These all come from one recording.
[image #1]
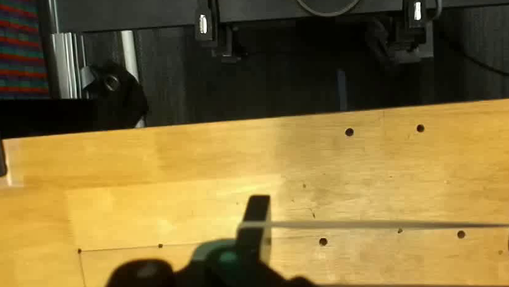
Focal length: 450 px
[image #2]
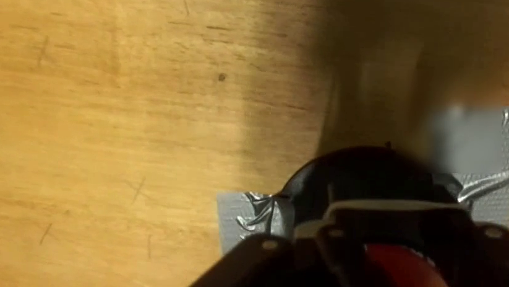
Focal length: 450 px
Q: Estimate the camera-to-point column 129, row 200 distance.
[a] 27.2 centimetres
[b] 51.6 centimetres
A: a
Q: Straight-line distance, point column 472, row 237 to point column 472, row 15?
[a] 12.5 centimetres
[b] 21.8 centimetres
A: a
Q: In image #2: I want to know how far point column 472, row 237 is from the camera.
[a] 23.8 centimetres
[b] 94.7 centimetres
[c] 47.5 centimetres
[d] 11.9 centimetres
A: d
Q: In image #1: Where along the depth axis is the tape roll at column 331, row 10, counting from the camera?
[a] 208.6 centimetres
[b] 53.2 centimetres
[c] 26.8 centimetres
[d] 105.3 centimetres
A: b
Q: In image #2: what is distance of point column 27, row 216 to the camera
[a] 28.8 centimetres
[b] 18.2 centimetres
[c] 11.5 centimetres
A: a
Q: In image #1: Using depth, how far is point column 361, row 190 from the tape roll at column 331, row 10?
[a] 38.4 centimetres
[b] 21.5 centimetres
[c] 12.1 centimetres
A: b
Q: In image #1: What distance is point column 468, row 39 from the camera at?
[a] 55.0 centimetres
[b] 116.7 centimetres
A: b
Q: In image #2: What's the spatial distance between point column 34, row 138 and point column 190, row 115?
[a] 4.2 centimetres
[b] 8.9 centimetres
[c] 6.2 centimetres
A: b
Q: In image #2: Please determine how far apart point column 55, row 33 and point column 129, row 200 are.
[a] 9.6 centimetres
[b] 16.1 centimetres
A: a
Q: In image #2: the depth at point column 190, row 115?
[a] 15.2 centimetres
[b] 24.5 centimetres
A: b
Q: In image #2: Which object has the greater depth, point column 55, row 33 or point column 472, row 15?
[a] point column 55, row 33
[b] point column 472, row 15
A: a
